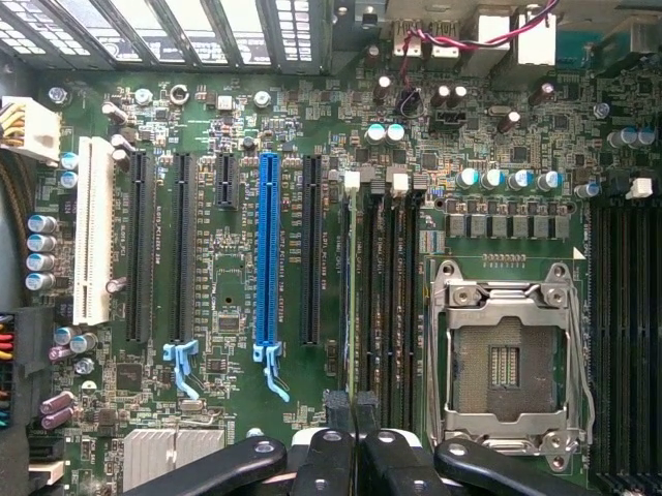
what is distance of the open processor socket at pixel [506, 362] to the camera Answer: Somewhere near 0.200 metres.
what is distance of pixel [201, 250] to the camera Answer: Somewhere near 0.201 metres.
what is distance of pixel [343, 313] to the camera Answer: Somewhere near 0.200 metres.
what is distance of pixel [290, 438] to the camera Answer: Somewhere near 0.199 metres.
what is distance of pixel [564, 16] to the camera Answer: Somewhere near 0.182 metres.
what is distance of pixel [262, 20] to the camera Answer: Somewhere near 0.159 metres.
